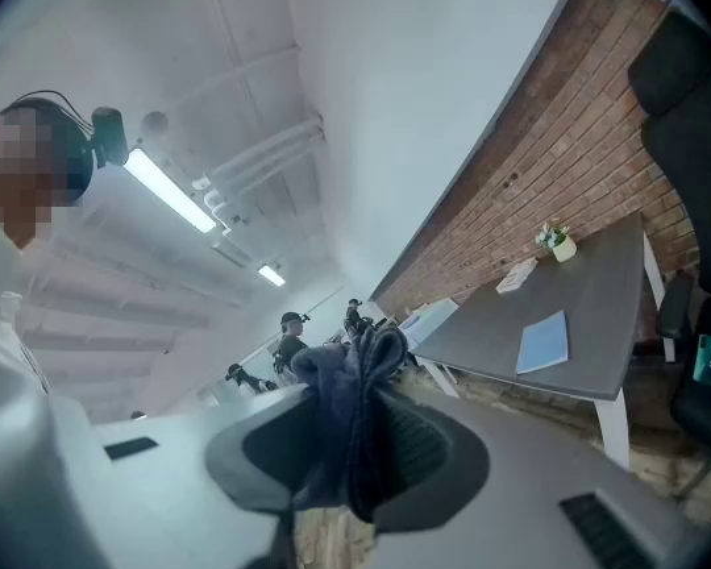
1. Say the depth of the bunched dark blue cloth at (x=353, y=387). Reply in plain English.
I'd say 0.3 feet.
2. Say the depth of the spot at (x=174, y=387). Reply in plain English.
I'd say 12.2 feet.
3. Say the depth of the spot at (x=395, y=237). Reply in plain English.
I'd say 6.5 feet.
4. Say the depth of the spot at (x=349, y=229). Reply in plain English.
I'd say 9.6 feet.
5. Say the depth of the spot at (x=217, y=277). Reply in plain English.
I'd say 11.5 feet.
6. Say the depth of the spot at (x=191, y=387). Reply in plain English.
I'd say 12.9 feet.
